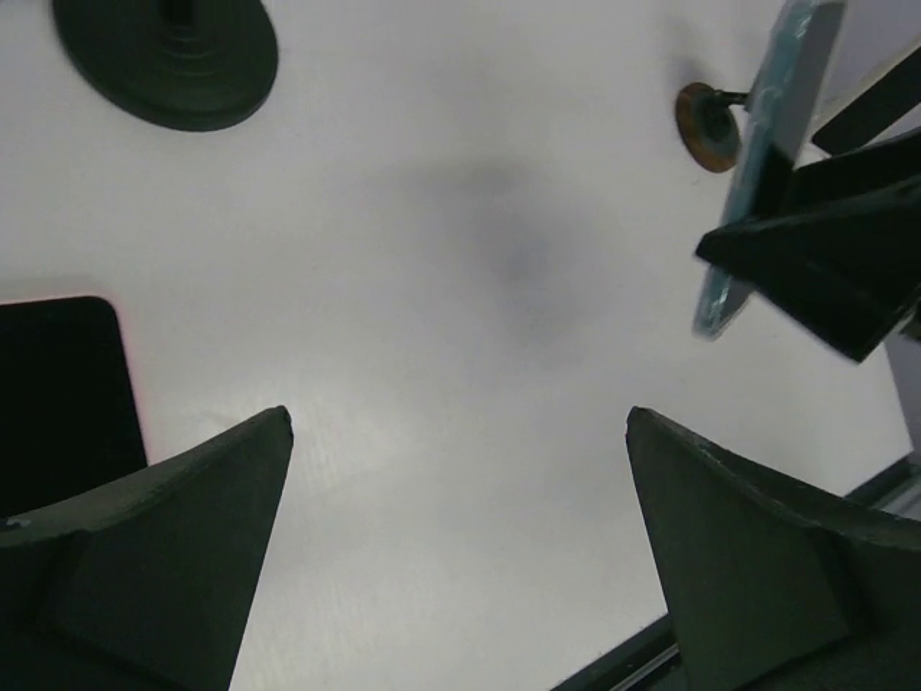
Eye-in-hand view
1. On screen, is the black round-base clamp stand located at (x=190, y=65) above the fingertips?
yes
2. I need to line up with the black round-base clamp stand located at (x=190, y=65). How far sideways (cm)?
left by 14.8 cm
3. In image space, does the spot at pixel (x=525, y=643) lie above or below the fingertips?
below
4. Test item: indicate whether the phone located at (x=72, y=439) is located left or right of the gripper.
left
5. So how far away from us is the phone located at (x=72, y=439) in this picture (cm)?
25.8 cm
